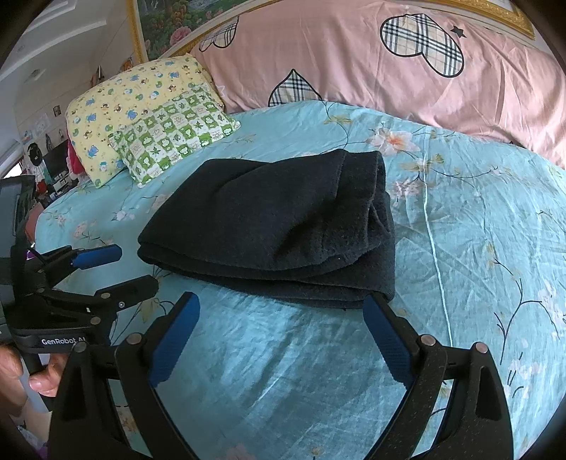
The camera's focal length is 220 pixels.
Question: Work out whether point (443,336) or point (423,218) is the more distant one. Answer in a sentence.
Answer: Ranking point (443,336) and point (423,218) by depth, the farther comes out as point (423,218).

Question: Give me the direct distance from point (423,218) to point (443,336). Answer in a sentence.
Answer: The 3D distance between point (423,218) and point (443,336) comes to 0.14 m.

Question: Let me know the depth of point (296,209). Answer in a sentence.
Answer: From where the picture was taken, point (296,209) is about 0.17 m away.

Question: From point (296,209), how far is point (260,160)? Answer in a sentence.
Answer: A straight line from point (296,209) to point (260,160) would be 0.26 m long.

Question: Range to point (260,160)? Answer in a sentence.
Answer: Point (260,160) has a depth from the camera of 0.39 m.

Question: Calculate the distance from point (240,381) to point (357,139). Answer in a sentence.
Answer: From point (240,381) to point (357,139) it is 0.43 m.

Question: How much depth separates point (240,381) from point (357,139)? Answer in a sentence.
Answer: Measured from the camera, point (357,139) sits behind point (240,381) by 0.25 m.

